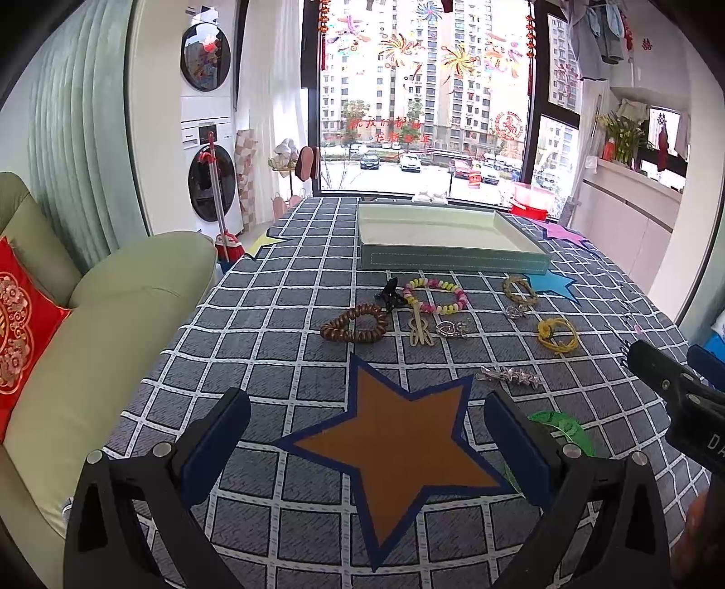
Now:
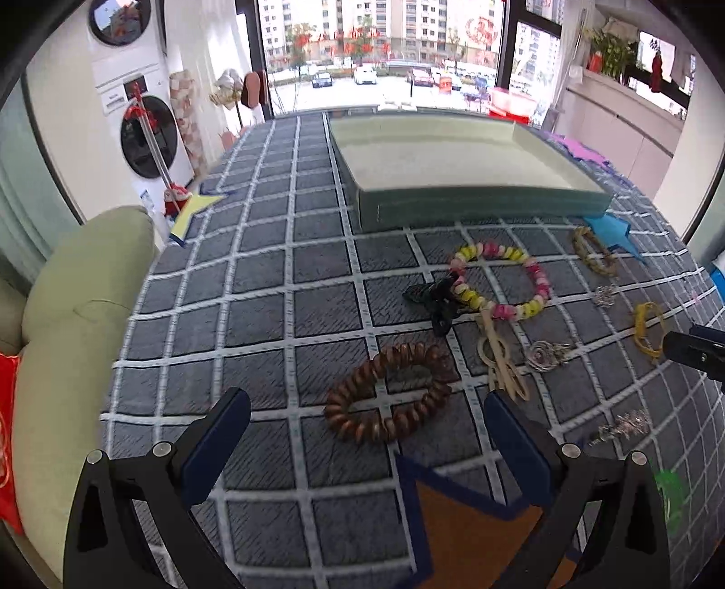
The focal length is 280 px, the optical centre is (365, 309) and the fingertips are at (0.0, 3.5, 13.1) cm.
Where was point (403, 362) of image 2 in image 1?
[362, 312]
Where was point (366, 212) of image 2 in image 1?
[364, 257]
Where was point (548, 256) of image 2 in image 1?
[477, 290]
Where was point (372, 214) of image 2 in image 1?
[367, 258]
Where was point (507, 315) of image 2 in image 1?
[430, 310]
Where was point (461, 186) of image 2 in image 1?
[421, 247]
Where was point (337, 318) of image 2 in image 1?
[338, 301]
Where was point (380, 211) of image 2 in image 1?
[372, 257]
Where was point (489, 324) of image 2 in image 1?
[417, 311]
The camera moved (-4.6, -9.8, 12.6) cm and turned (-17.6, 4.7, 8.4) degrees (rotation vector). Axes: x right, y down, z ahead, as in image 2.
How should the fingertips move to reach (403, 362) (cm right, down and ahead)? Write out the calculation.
In image 1: (362, 312)
Lens distortion: small
Without the rotation = (362, 312) rotated by (17.6, -4.7, -8.4) degrees = (332, 226)
Parallax in y = 226 − 362 = -136 px
Pixels from centre = 226 − 309 = -83 px
Depth = (focal length × move down − pixels from centre × move ahead) ÷ parallax = (280 × (-9.8) − (-83) × 12.6) ÷ (-136) = (-2744 − (-1045.8)) ÷ (-136) = -1698.2 ÷ (-136) = 12.5 cm
Right of the camera = (x − centre x) × depth ÷ focal length = (403 − 365) × 12.5 ÷ 280 = 1.7 cm
Down from the camera = (y − centre y) × depth ÷ focal length = (362 − 309) × 12.5 ÷ 280 = 2.4 cm
From the fingertips = (right, down, depth) − fingertips = (1.7, 2.4, 12.5) − (0.0, 3.5, 13.1) = (1.7, -1.1, -0.6) cm
Between the fingers? maybe
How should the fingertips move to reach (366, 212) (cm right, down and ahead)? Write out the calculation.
In image 1: (364, 257)
Lens distortion: small
Without the rotation = (364, 257) rotated by (17.6, -4.7, -8.4) degrees = (324, 162)
Parallax in y = 162 − 212 = -50 px
Pixels from centre = 162 − 309 = -147 px
Depth = (focal length × move down − pixels from centre × move ahead) ÷ parallax = (280 × (-9.8) − (-147) × 12.6) ÷ (-50) = (-2744 − (-1852.2)) ÷ (-50) = -891.8 ÷ (-50) = 17.8 cm
Right of the camera ≈ 0.1 cm
Down from the camera ≈ -6.5 cm
From the fingertips = (right, down, depth) − fingertips = (0.1, -6.5, 17.8) − (0.0, 3.5, 13.1) = (0.1, -10.0, 4.7) cm
Between the fingers? no
